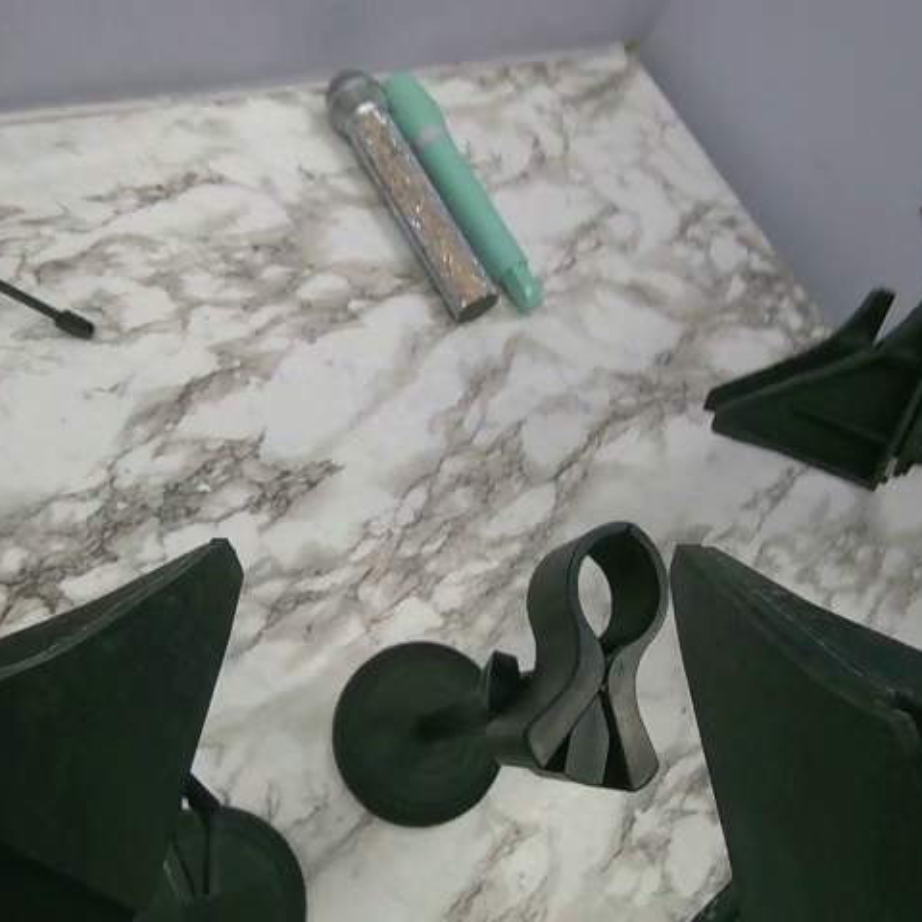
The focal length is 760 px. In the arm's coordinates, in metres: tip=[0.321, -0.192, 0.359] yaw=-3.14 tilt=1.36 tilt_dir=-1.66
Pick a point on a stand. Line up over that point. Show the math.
Stand: at (429, 725)
Where the gripper would land: (256, 752)
Offset right in the picture ≈ 0.097 m
Offset up in the picture ≈ 0.018 m
Picture right, in the arm's axes = (cos(yaw), sin(yaw)) = (cos(-3.14), sin(-3.14)) = (-1.000, -0.002)
Picture up, in the arm's axes = (-sin(yaw), cos(yaw)) = (0.002, -1.000)
Move = offset right * picture right + offset up * picture up = 0.097 * (-1.000, -0.002) + 0.018 * (0.002, -1.000) = (-0.097, -0.018) m
Goal = tip + move = (0.321, -0.192) + (-0.097, -0.018) = (0.224, -0.210) m
Distance to move = sqrt((-0.097)^2 + (-0.018)^2) = 0.099 m
Lined up already (within 0.02 m)? 0.099 >= 0.02, so no
